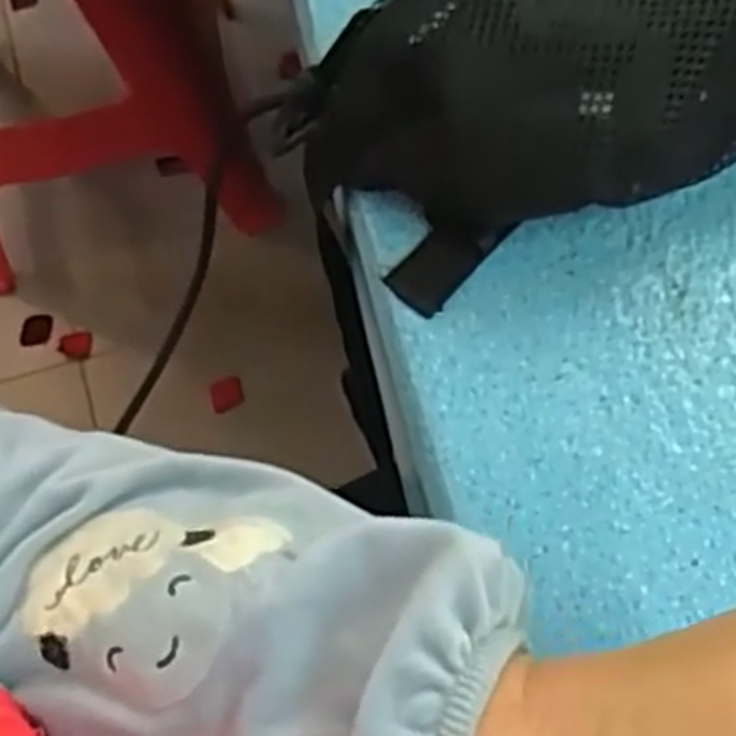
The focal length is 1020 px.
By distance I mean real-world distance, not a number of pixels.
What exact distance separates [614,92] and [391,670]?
0.214 meters

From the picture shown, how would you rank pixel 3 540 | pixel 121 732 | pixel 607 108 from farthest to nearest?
1. pixel 607 108
2. pixel 3 540
3. pixel 121 732

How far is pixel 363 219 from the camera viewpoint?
1.404ft

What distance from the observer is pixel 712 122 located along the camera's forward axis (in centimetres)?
35.3

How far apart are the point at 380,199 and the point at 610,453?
14.0 cm

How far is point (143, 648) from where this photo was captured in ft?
0.879

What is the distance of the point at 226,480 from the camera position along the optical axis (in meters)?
0.319

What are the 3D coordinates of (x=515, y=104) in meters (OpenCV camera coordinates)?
(0.052, -0.090, 0.359)

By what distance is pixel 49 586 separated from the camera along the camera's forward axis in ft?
0.932

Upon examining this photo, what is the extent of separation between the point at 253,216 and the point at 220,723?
1.046 metres

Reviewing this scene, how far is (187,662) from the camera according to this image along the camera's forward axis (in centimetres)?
26.3

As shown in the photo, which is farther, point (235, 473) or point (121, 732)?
point (235, 473)

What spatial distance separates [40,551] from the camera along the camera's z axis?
29.2 centimetres

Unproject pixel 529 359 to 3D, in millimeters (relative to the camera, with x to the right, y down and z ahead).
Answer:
(63, -3, 391)

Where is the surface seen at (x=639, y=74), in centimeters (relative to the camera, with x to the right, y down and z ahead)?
(9.3, -9.9, 34.8)

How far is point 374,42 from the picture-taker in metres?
0.383

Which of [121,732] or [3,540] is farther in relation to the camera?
[3,540]

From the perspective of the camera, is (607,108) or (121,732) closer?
(121,732)

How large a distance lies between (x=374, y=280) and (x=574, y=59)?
0.375 ft

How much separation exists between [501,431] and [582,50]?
5.36 inches

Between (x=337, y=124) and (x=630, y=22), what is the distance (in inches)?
4.47

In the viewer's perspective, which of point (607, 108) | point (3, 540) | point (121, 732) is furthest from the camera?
point (607, 108)

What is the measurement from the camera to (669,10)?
34.6 centimetres
